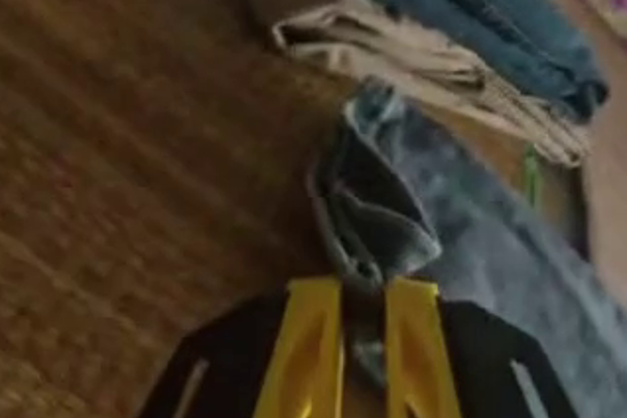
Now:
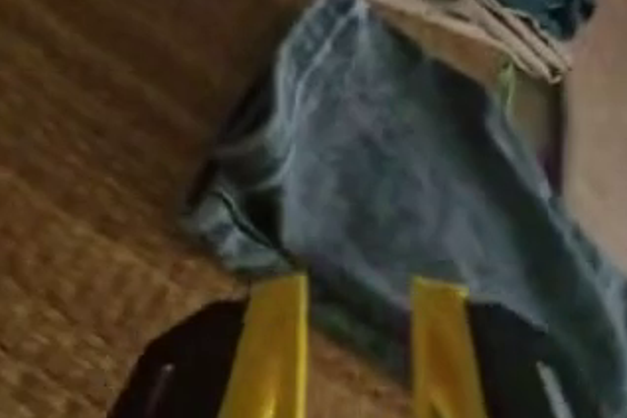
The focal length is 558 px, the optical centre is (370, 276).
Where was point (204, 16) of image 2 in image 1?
[250, 113]
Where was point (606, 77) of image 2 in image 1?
[616, 158]
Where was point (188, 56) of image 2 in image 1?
[238, 153]
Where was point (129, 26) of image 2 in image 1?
[178, 122]
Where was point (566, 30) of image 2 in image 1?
[583, 115]
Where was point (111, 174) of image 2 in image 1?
[171, 277]
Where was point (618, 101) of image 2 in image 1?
out of view
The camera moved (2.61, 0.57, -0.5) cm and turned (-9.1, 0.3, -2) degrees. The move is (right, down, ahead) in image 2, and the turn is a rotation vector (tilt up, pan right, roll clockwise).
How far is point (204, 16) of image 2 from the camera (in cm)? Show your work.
Match in image 1: (250, 113)
Lens distortion: too large to triangulate
Estimated depth ≈ 25.8 cm
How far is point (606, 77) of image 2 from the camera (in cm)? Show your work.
Match in image 1: (616, 158)
Lens distortion: too large to triangulate
Estimated depth ≈ 72.4 cm
